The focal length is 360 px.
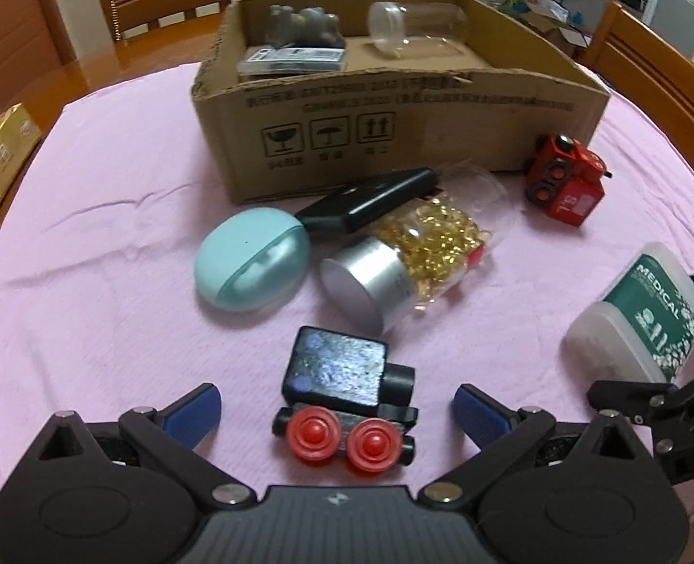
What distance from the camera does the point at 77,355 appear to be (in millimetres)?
152

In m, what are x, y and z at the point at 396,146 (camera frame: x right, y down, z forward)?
(0.028, -0.075, 0.190)

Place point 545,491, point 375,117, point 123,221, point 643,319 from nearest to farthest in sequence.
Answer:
point 545,491, point 643,319, point 375,117, point 123,221

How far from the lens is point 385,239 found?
0.471 ft

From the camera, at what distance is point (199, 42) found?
0.368 m

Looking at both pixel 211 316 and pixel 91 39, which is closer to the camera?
pixel 211 316

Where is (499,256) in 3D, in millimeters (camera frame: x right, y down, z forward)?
(87, -15, 191)

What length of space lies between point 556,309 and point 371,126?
0.457ft

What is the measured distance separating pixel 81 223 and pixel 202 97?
140 mm

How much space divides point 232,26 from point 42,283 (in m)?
0.255

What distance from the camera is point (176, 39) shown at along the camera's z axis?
0.388m

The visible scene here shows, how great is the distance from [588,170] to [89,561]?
0.257 m

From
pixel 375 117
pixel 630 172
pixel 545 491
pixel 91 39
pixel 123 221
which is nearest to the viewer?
pixel 545 491

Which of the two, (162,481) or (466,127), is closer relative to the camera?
(162,481)

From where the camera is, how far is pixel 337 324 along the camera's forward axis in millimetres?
167

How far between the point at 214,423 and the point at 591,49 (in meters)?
0.747

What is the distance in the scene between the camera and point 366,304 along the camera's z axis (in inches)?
5.37

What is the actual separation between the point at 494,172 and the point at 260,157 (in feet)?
0.505

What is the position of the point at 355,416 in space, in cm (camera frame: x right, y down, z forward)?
(0.3, 4.8, 12.3)

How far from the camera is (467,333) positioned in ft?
0.545

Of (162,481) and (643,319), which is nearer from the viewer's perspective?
(162,481)

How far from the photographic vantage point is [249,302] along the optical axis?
159 millimetres

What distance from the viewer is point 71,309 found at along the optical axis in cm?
16.6
